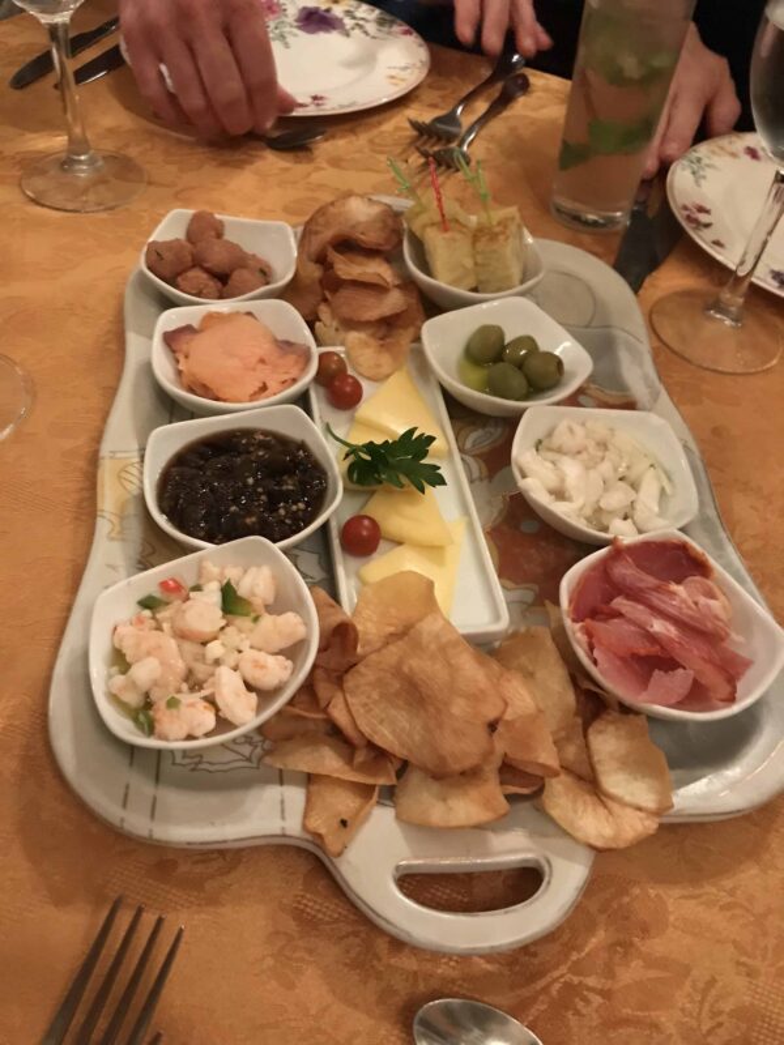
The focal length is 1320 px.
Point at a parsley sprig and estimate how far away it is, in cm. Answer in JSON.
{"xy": [392, 461], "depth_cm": 75.6}
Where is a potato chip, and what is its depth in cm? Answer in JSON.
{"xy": [427, 699], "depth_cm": 64.6}
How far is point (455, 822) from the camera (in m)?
0.620
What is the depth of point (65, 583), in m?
0.712
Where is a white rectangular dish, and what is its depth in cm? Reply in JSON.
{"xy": [452, 506], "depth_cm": 77.4}
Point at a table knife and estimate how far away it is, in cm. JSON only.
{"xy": [647, 234], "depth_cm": 97.5}
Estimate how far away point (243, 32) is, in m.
0.958
